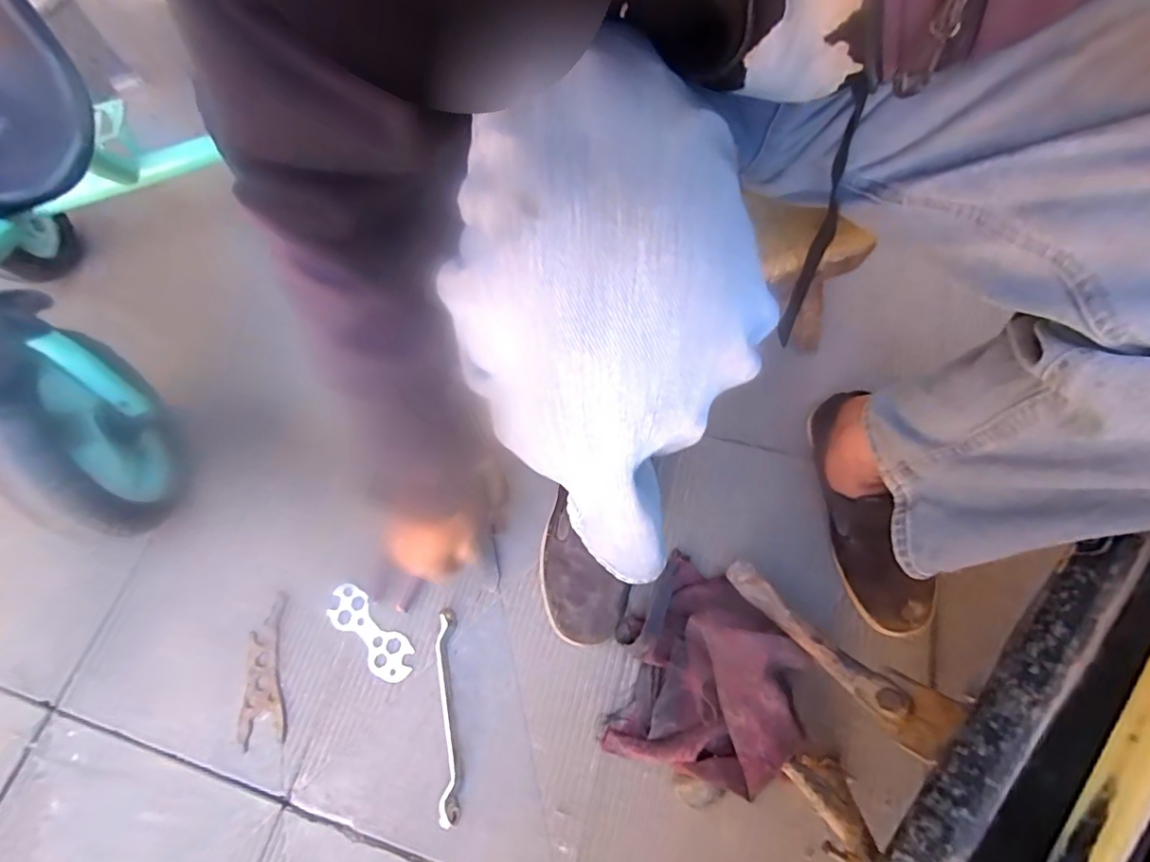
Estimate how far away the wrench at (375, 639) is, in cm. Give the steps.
Edges: (331, 593), (408, 676)
Actual size across the view ≈ 12.4 cm
Size in the image = √((408 − 331)² + (676 − 593)²) = 113 px
Focal length ≈ 540 px
Distance from the camera = focal length × actual size / size in the image = 540 × 12.4 / 113 = 59.3 cm
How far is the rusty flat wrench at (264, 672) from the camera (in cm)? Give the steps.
Edges: (280, 591), (280, 744)
Actual size across the view ≈ 16.6 cm
Size in the image = 744 − 591 = 153 px
Distance from the camera = focal length × actual size / size in the image = 540 × 16.6 / 153 = 58.6 cm
